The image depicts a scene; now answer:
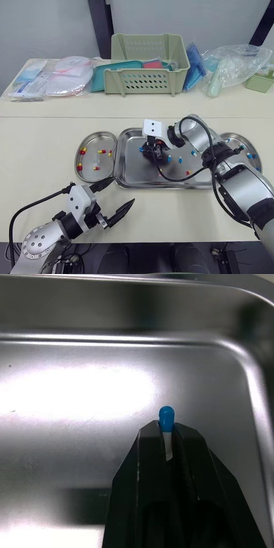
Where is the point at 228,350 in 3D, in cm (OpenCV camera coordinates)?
(5.1, -3.3, 12.1)

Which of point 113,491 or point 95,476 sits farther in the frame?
point 95,476

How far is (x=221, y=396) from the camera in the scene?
0.115 metres

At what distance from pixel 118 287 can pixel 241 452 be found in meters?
0.096

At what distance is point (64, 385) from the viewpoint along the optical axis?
111mm

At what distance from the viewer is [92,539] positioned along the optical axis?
0.088m

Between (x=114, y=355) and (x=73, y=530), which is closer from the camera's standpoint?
(x=73, y=530)

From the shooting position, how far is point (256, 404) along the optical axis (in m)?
0.114

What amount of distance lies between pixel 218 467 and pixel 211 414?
45 millimetres

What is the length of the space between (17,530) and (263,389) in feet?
0.427

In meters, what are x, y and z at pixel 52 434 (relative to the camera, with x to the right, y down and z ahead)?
(-0.038, 0.011, 0.103)

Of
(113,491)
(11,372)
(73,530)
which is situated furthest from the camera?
(11,372)

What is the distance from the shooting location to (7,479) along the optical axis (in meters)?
0.096

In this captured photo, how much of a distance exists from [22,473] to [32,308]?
77mm

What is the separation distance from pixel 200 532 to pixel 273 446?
0.219ft

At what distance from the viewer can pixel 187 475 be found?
67 mm

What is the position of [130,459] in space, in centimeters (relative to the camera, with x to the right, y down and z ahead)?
(-0.2, 1.6, 7.3)

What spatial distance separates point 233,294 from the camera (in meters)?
0.104

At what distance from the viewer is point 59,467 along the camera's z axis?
0.325ft

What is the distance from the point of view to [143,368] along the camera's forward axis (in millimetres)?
118

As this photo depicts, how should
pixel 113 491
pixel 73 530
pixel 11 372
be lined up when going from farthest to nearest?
pixel 11 372 → pixel 73 530 → pixel 113 491

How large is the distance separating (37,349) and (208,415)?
9.4 cm

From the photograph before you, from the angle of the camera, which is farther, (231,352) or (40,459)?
(231,352)
